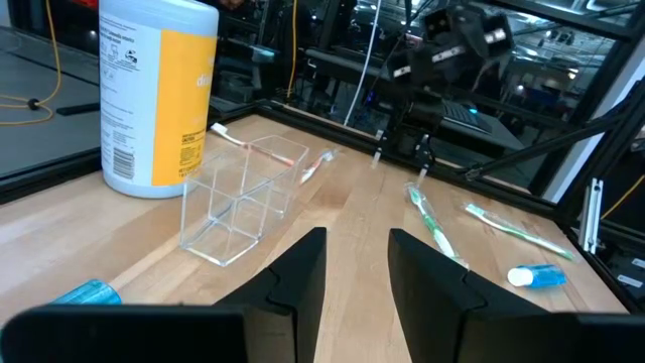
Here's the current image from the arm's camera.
(1) What is the distance between the surface at (x=31, y=152) and the surface at (x=555, y=163), measured point to point in centimetres? Number only.
Solution: 252
(2) Report the depth value at the surface at (x=31, y=152). (in centimetres) Number only.
Solution: 188
(3) Could you estimate how much farther the surface at (x=265, y=33) is from the camera than the surface at (x=497, y=27) in centimetres? Number only.
Solution: 256
(4) If I'm looking through this camera, how far away is the surface at (x=369, y=252) in centimetres? Number only.
Solution: 41
(5) Which one's further back, the surface at (x=555, y=163) or the surface at (x=267, y=193)?
Solution: surface at (x=555, y=163)
(6) Can you tell how far the surface at (x=210, y=159) is from the camera in centimetres? Number only.
Solution: 50
(7) How far is the surface at (x=497, y=27) located from the surface at (x=210, y=159) in centimetres? Number only.
Solution: 47
